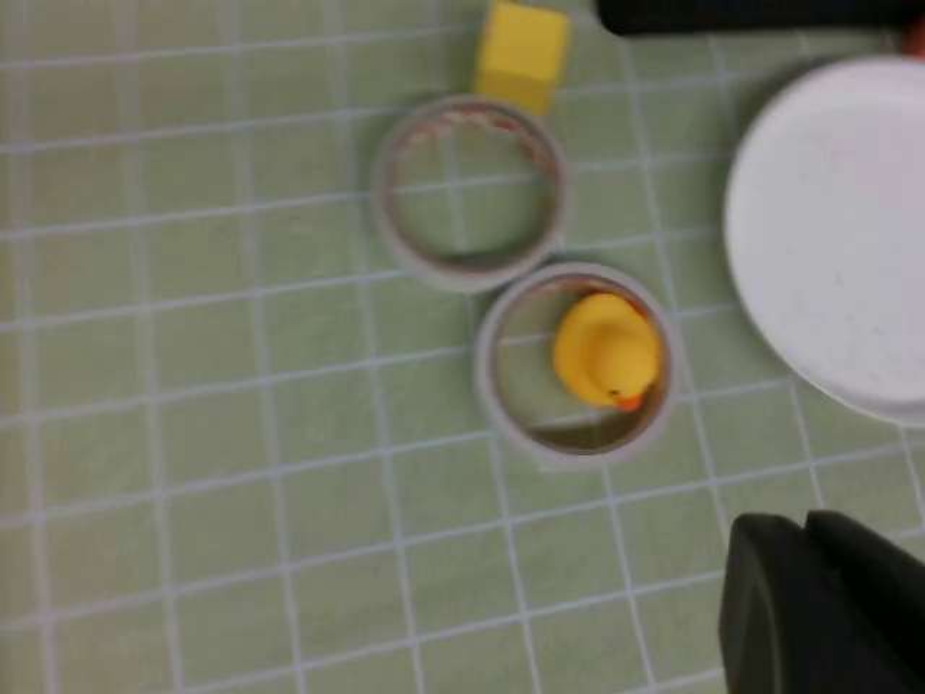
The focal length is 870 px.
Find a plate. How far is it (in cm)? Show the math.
Pixel: (839, 246)
Opposite edges: (824, 68), (824, 392)
Apparent size = 392 - 68 = 324 px
True size ≈ 17.1 cm
Depth = focal length × true size / apparent size = 870 × 17.1 / 324 = 45.9 cm
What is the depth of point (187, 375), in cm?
39.1
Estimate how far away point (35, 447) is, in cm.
37.9
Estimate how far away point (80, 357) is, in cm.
38.9
